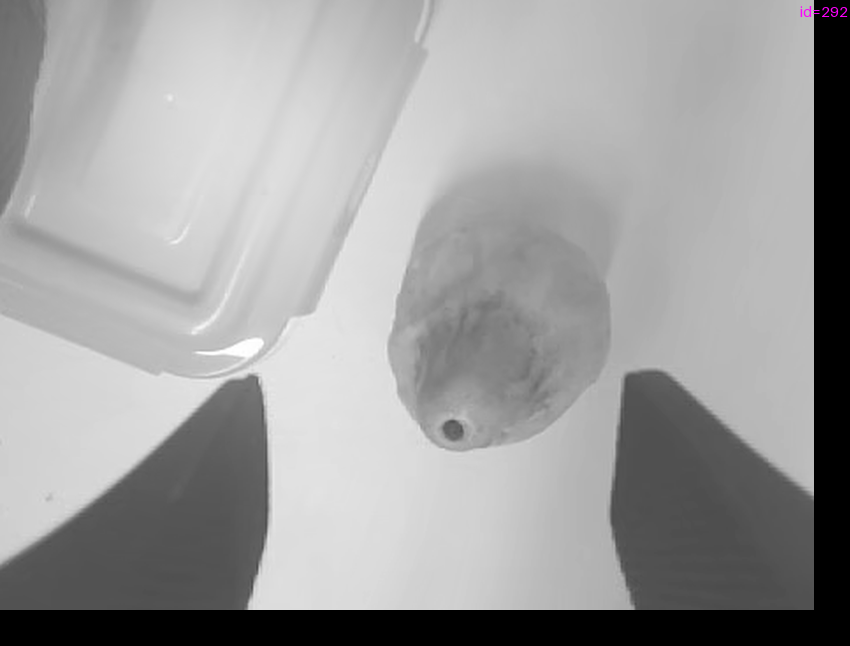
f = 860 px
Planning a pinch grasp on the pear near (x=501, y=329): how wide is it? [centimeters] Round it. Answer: approximately 7 cm
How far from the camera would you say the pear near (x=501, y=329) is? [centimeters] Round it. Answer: approximately 23 cm
